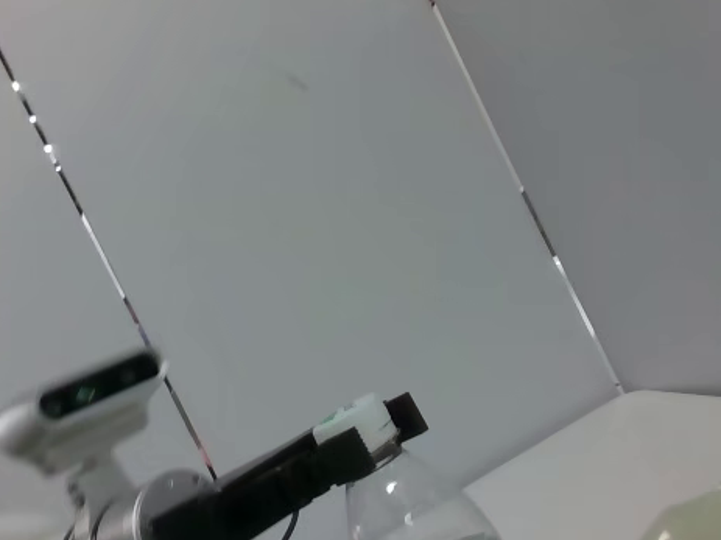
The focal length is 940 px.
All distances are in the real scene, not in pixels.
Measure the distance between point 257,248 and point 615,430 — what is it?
374 millimetres

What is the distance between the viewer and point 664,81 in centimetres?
73.8

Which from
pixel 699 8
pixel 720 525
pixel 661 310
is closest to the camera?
pixel 720 525

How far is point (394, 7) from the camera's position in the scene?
95.1 centimetres

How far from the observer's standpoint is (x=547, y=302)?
0.97 m

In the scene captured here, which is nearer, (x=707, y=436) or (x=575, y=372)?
(x=707, y=436)

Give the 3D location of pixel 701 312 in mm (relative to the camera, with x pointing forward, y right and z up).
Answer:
(821, 289, -36)

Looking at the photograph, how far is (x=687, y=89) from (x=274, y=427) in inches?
18.51

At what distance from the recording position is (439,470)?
937mm

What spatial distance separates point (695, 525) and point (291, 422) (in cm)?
45.2

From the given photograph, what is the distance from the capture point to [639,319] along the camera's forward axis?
901 millimetres

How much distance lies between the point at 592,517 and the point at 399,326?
0.28 m

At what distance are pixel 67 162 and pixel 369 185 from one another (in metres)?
0.29

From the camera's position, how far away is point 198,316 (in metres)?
0.89

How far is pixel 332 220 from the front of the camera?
92.2 centimetres

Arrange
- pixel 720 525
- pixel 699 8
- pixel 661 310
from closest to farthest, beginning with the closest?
pixel 720 525, pixel 699 8, pixel 661 310

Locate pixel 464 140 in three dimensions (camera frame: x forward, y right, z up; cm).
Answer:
(96.1, 10.6, 13.1)

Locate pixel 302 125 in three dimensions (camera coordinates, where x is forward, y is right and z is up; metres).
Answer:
(0.919, -0.056, 0.142)

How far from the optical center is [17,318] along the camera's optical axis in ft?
2.79

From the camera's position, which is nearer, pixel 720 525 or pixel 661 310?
pixel 720 525

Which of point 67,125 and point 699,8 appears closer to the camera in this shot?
point 699,8

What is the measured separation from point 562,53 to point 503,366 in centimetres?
31.6

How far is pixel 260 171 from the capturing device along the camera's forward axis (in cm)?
90.7
